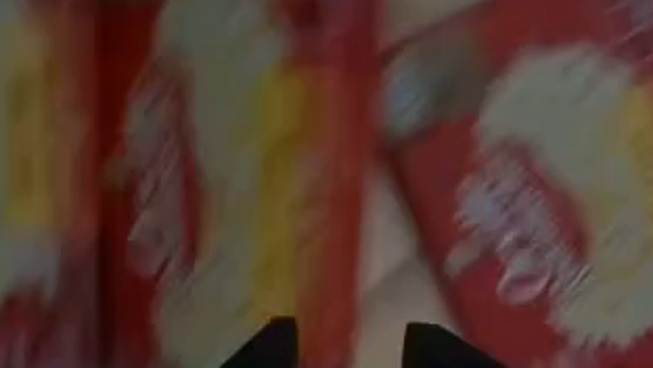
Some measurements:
Could you check if the spot at pixel (432, 28) is closer to the camera than 10cm? Return a boolean. -> False
Depth reading at the spot at pixel (139, 7)? (Unit: cm) -> 17.6cm
Give me the depth of the spot at pixel (474, 191). (Unit: cm) -> 24.0cm
distance from camera to the spot at pixel (438, 260)? (Unit: cm) -> 24.8cm
